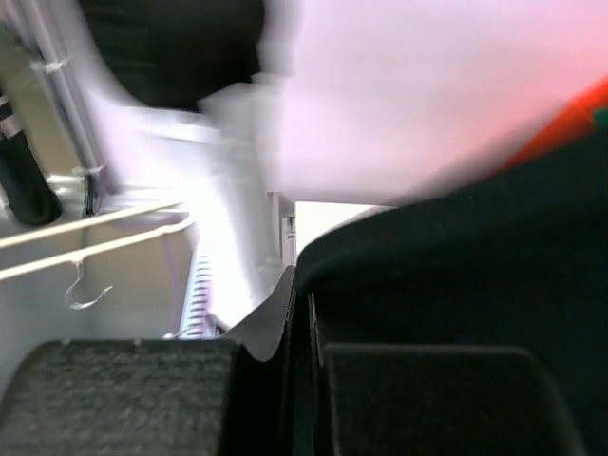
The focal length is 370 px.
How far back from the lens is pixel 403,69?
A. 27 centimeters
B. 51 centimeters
B.
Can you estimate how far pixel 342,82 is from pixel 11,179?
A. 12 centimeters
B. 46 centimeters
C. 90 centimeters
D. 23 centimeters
B.
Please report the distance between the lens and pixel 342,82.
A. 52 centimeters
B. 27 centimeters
A.
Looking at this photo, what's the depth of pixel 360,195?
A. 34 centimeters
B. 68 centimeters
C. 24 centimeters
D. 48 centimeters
B.
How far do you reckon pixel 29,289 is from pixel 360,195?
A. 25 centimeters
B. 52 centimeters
B.
